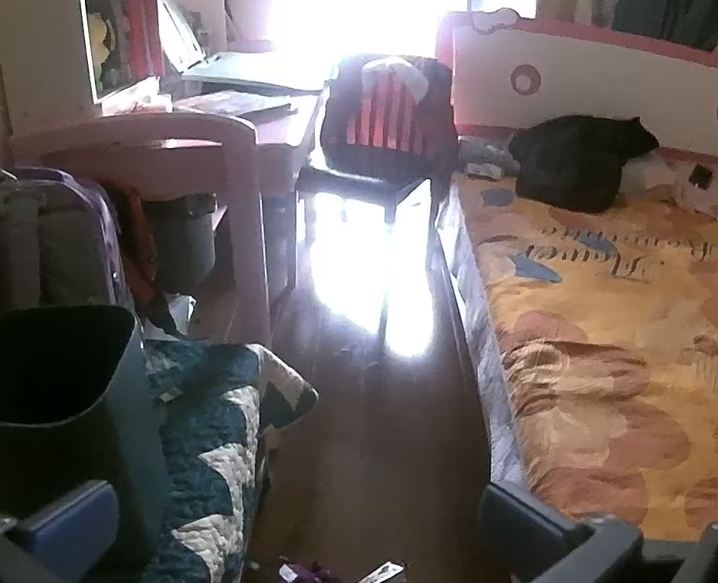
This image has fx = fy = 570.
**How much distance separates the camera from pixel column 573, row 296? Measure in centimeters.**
121.4 centimeters

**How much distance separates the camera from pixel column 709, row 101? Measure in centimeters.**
190.0 centimeters

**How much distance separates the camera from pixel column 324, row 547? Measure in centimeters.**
110.5 centimeters

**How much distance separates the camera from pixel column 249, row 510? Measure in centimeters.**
91.2 centimeters

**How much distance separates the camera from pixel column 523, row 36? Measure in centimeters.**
186.8 centimeters

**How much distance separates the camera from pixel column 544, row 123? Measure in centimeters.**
192.6 centimeters

